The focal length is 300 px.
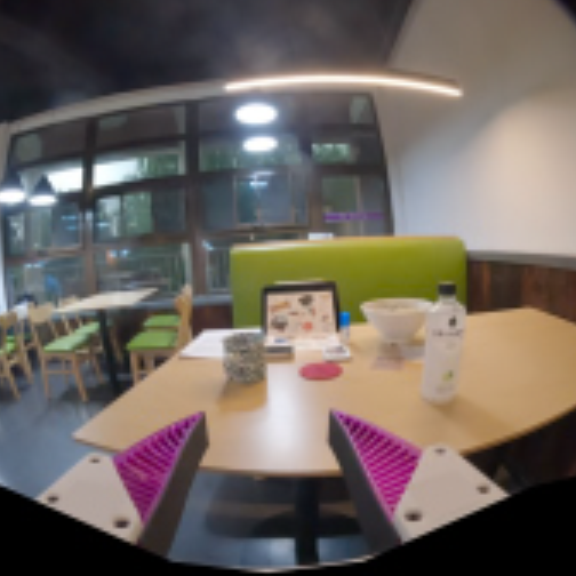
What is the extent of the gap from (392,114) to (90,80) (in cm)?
319.2

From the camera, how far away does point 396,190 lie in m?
3.008

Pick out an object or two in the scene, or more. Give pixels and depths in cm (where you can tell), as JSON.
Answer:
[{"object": "clear water bottle", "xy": [447, 344]}, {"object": "light wooden table", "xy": [262, 416], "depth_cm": 43.2}, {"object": "small box", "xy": [241, 354], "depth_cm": 56.4}]

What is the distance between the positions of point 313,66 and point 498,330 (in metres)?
3.032

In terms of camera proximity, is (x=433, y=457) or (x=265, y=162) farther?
(x=265, y=162)

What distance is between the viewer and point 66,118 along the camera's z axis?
2.217 meters

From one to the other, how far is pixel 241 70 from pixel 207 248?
2008 mm

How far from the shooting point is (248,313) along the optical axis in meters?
1.497

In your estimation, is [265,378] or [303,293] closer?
[265,378]

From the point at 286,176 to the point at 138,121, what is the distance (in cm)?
183.1

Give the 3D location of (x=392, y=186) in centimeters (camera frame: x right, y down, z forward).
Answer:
(117.2, -112.8, 306.4)

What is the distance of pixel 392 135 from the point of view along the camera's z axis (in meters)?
2.798

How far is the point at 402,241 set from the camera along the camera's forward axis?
1.406 meters

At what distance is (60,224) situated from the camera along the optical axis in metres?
2.669

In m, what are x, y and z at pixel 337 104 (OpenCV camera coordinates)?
(0.623, -2.189, 3.052)

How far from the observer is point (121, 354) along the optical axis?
8.501 feet

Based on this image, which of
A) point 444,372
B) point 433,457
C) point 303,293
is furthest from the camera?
point 303,293

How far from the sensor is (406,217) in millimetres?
2850
